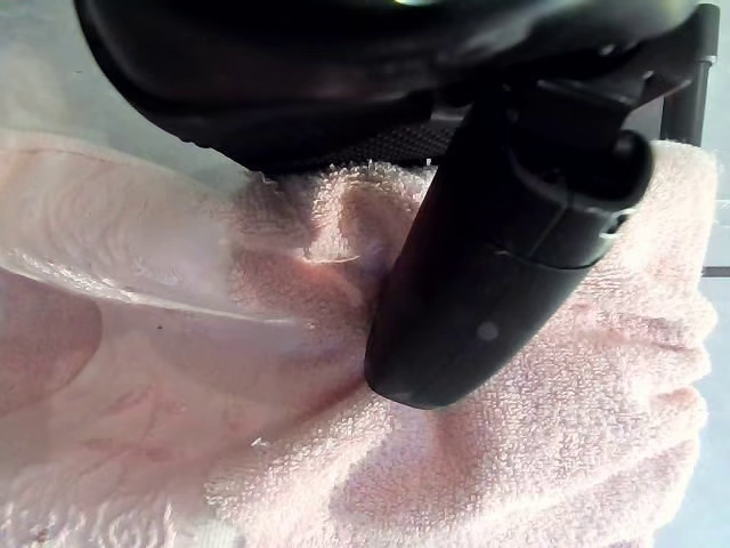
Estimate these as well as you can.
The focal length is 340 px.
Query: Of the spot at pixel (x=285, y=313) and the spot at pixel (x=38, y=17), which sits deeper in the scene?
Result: the spot at pixel (x=38, y=17)
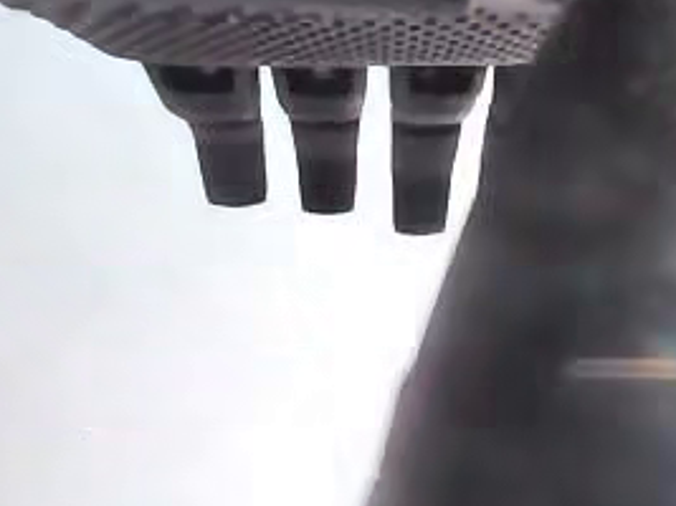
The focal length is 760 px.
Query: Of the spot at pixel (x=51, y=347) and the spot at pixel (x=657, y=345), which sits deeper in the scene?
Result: the spot at pixel (x=51, y=347)
